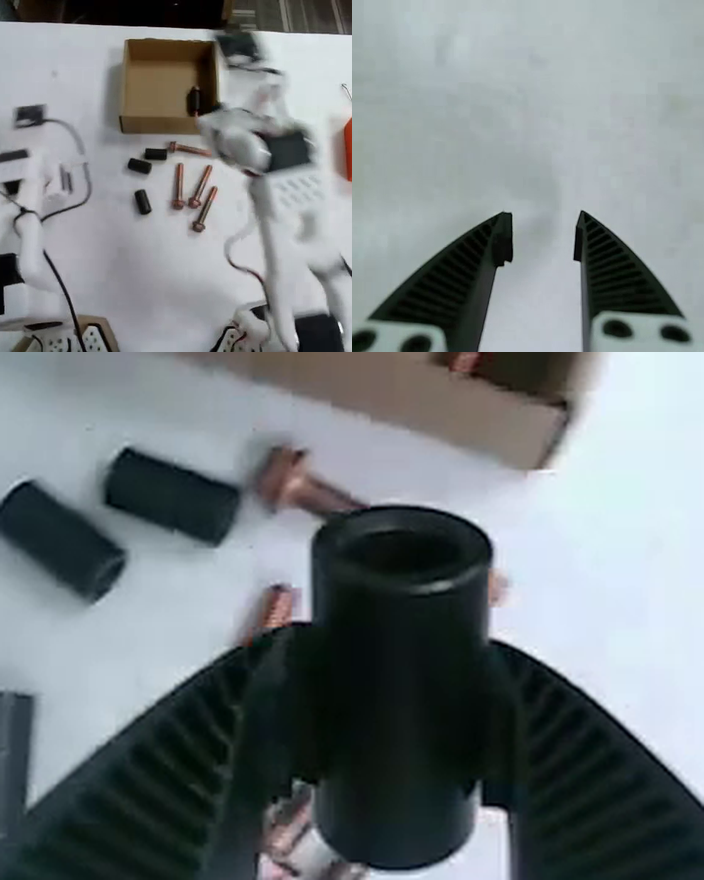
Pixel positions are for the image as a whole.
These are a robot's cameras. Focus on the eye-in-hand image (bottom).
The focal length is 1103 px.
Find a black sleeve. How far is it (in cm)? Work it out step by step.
Location: (408, 701)
Edges: (387, 871), (411, 508)
Size in pixels = sqrt((411 - 387)^2 + (871 - 508)^2) = 364 px
Physical size ≈ 4.4 cm
Depth = focal length * physical size / size in pixels = 1103 * 4.4 / 364 = 13.3 cm
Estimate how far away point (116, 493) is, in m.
0.293
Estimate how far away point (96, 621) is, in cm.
29.9
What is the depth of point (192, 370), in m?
0.316
